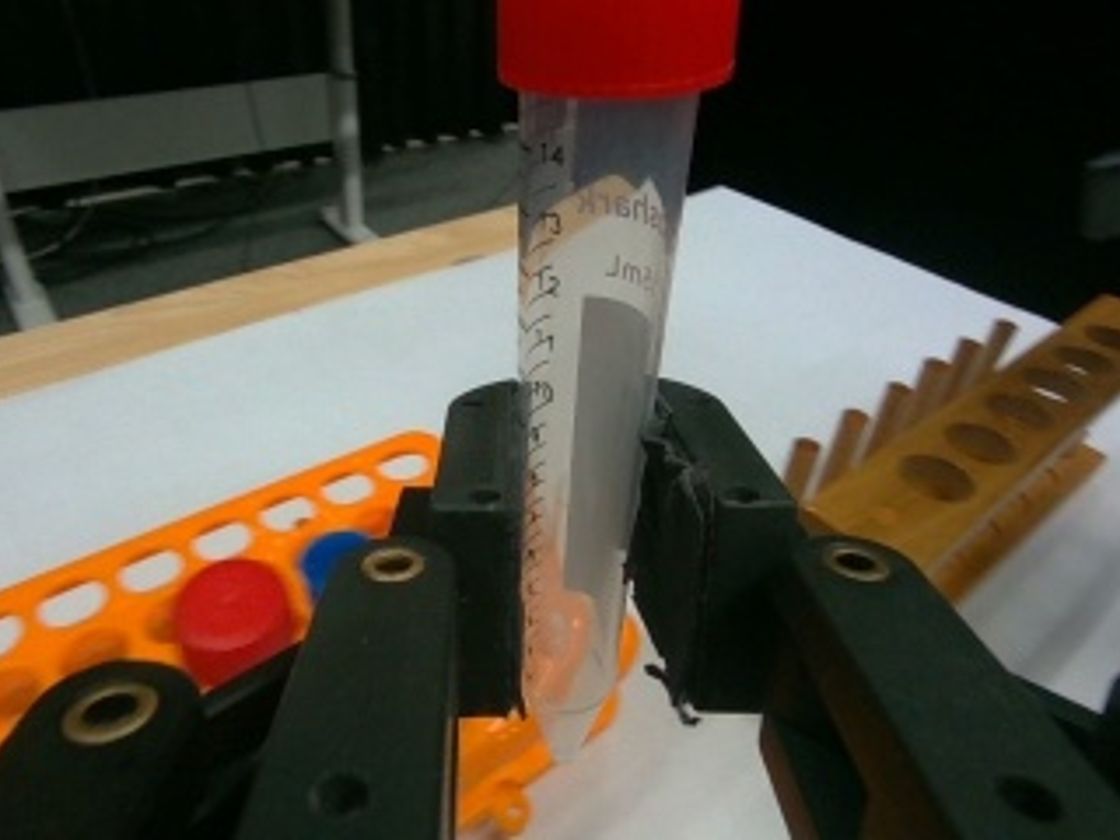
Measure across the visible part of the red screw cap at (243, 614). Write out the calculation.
Physical span ≈ 2.8 cm
Edge pixels: (180, 636), (283, 601)
Span in pixels = √((283 - 180)² + (636 - 601)²) = 109 px
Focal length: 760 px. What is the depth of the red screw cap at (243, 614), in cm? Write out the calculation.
Distance = focal length · physical span / span in pixels = 760 · 2.8 / 109 = 19.5 cm
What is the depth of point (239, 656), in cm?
20.6
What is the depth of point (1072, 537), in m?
0.340
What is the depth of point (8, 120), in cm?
141.7
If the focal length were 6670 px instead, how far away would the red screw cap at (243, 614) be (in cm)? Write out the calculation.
Distance = focal length · physical span / span in pixels = 6670 · 2.8 / 109 = 171.3 cm
